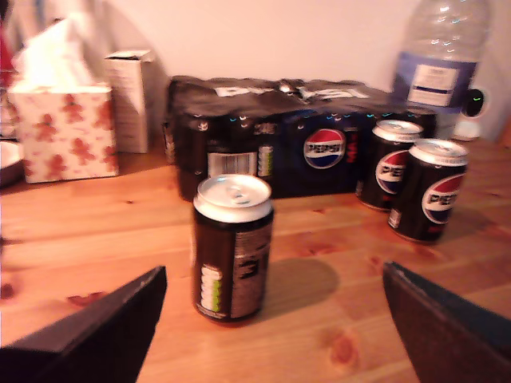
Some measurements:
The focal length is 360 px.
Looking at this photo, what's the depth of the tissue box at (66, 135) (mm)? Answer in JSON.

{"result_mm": 479}

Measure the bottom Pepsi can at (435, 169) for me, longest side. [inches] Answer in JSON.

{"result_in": 4.9}

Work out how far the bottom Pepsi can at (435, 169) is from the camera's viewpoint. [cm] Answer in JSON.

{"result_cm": 39.7}

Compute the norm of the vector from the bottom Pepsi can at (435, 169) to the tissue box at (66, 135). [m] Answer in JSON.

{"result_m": 0.458}

